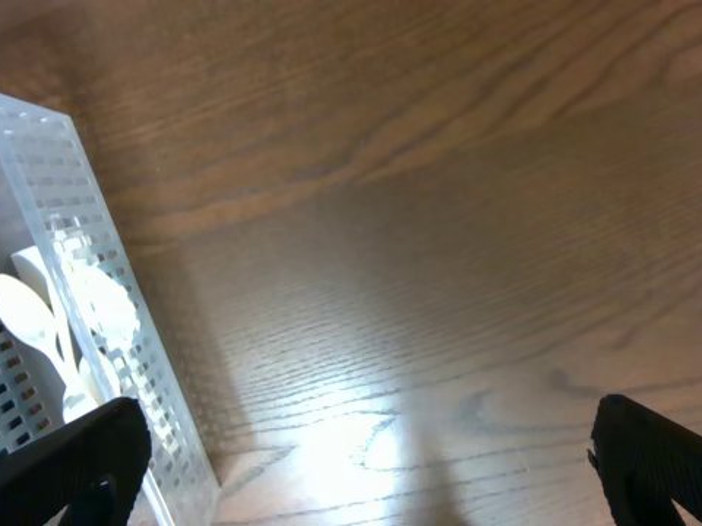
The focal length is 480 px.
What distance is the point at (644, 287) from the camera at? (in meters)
0.344
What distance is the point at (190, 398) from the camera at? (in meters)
0.380
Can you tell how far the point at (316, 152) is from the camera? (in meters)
0.339
